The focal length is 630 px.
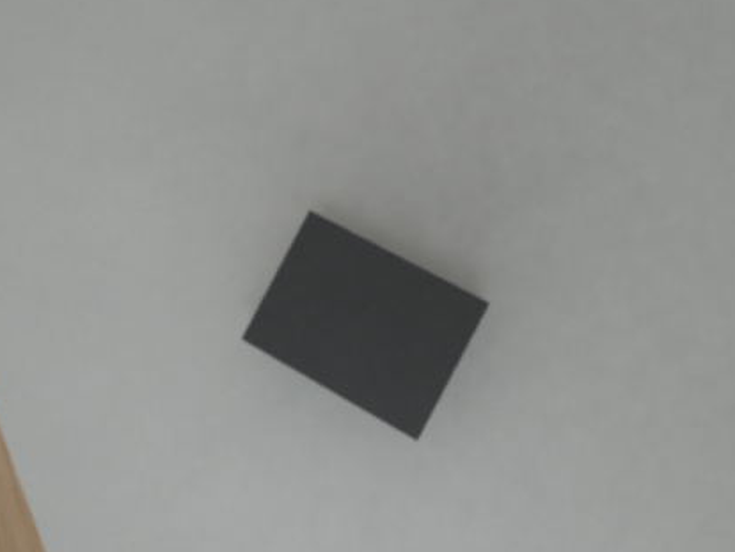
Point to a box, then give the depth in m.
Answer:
(364, 323), 0.227 m

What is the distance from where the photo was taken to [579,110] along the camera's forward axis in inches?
9.89

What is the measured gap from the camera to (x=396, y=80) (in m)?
0.259

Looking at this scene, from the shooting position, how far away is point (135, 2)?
274mm

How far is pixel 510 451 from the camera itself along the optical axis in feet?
0.812

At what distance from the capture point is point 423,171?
0.256 meters

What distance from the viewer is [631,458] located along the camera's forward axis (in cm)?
24.3

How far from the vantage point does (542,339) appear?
0.248m

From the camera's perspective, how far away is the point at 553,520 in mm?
245
